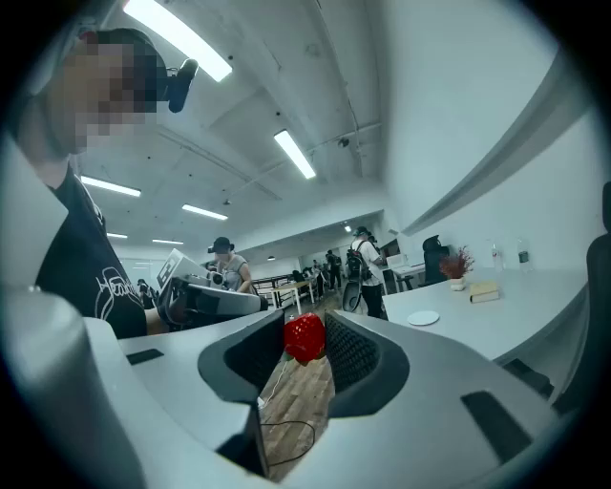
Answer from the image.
The depth of the point at column 299, row 271 is 515 cm.
From the lens, the point at column 294, row 195 is about 421 cm away.
The point at column 363, row 168 and the point at column 419, row 134 differ in depth, and the closer of them is the point at column 419, row 134.
The depth of the point at column 274, row 189 is 394 cm.
Seen from the camera, the point at column 193, row 206 lies at a depth of 279 cm.
Measured point to point, the point at column 419, row 134 and the point at column 294, row 195 are 353 cm apart.
The camera depth at the point at column 342, row 344 is 8 cm.
Measured point to point, the point at column 299, row 271 and the point at column 363, row 168 are 383 cm apart.
